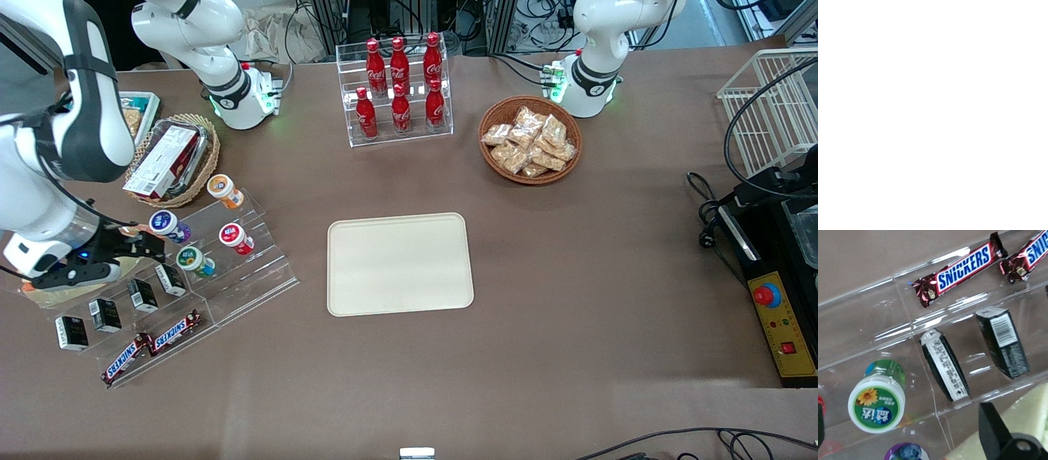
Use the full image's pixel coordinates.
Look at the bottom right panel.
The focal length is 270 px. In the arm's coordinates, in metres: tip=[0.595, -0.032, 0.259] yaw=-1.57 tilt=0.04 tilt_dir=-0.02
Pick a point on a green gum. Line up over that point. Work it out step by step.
Green gum: at (878, 398)
Where the gripper would land: (914, 333)
Offset right in the picture: about -0.031 m
Offset up in the picture: about -0.036 m
Picture right, in the arm's axes = (cos(yaw), sin(yaw)) = (cos(-1.57), sin(-1.57)) = (0.001, -1.000)
Picture up, in the arm's axes = (-sin(yaw), cos(yaw)) = (1.000, 0.001)
Move = offset right * picture right + offset up * picture up = -0.031 * (0.001, -1.000) + (-0.036) * (1.000, 0.001) = (-0.036, 0.031) m
New position = tip + move = (0.595, -0.032) + (-0.036, 0.031) = (0.559, -0.001) m
Distance to move = sqrt((-0.036)^2 + 0.031^2) = 0.048 m
Already lined up (within 0.02 m)? 0.048 >= 0.02, so no
